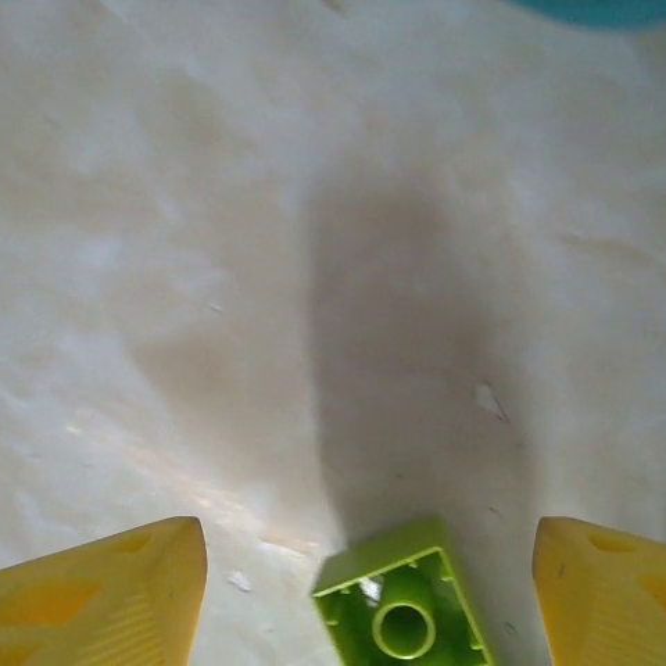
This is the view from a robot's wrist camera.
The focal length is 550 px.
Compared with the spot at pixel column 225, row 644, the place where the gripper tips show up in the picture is higher.
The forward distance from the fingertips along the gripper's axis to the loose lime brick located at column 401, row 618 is 1.5 centimetres.
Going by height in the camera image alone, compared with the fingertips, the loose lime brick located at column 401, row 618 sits lower.
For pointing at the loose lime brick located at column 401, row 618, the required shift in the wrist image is down.
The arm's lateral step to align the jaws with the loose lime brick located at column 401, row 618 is 0.7 centimetres to the right.
